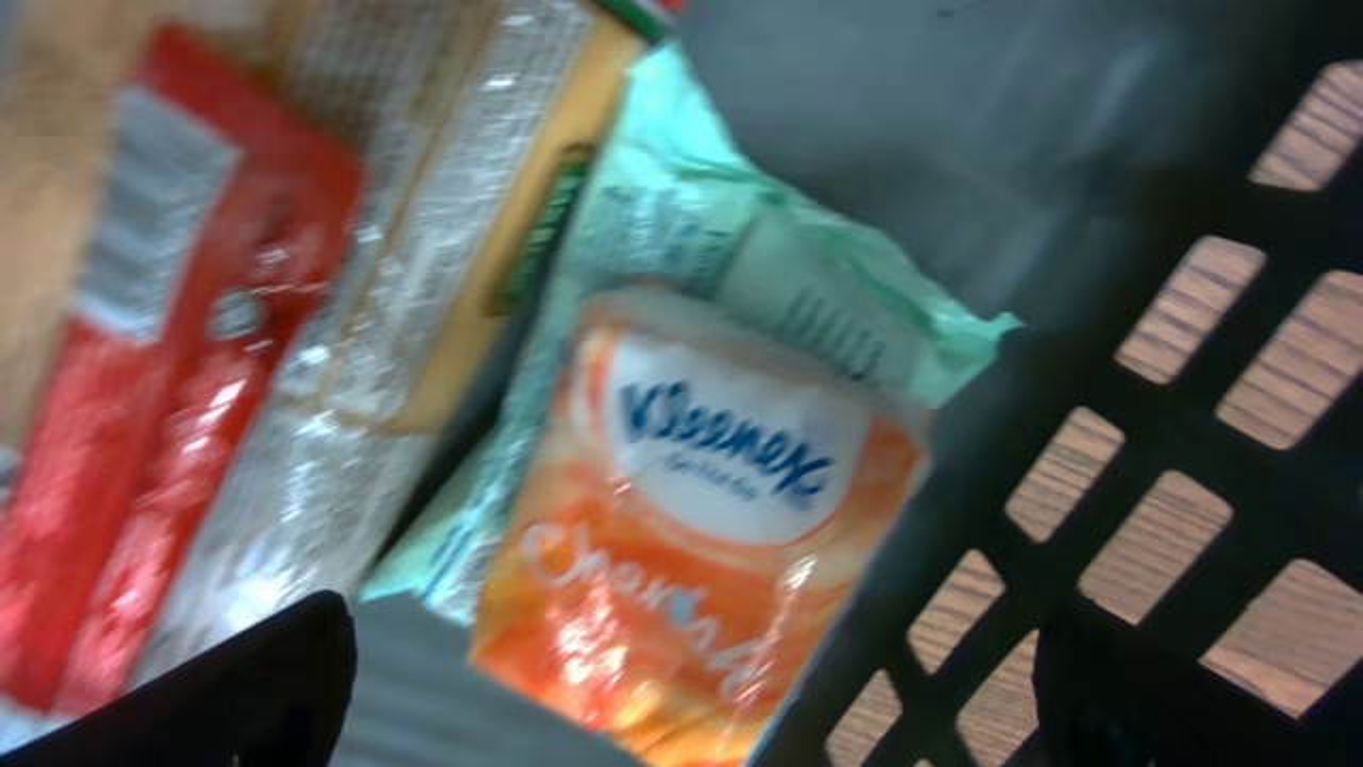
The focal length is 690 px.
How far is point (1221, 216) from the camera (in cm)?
12.2
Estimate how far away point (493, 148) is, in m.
0.097
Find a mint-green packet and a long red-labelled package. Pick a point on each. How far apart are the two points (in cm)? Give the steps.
Mint-green packet: at (688, 222), depth ~ 12.0 cm
Long red-labelled package: at (216, 254), depth ~ 9.4 cm
Difference across the image ~ 6.6 cm
Depth difference = 12.0 - 9.4 = 2.6 cm
Total distance = sqrt(difference across the image**2 + depth difference**2) = sqrt(6.6**2 + 2.6**2) = 7.1 cm
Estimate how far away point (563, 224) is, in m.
0.118
